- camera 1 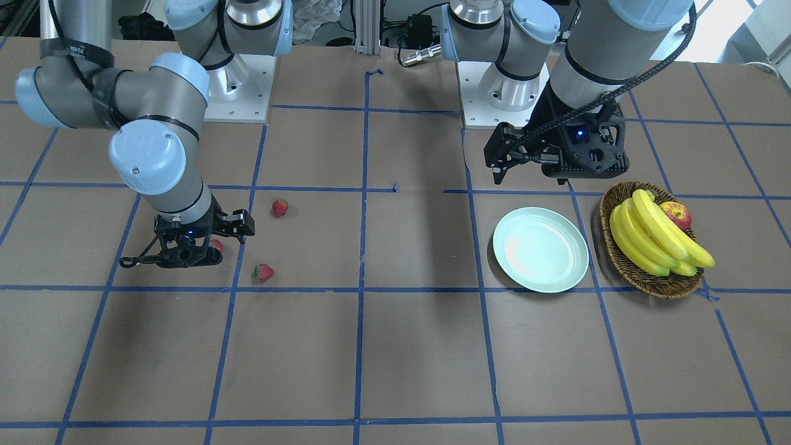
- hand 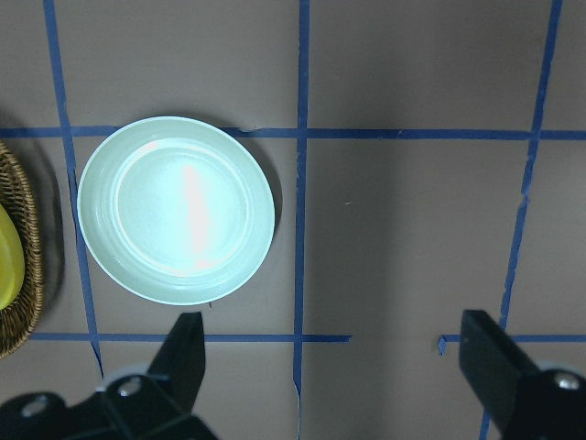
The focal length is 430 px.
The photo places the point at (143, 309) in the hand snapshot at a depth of 0.491 m.
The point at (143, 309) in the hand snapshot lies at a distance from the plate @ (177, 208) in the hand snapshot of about 0.131 m.
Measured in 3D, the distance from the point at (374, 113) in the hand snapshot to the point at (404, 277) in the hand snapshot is 0.185 m.
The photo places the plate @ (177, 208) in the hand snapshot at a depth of 0.452 m.
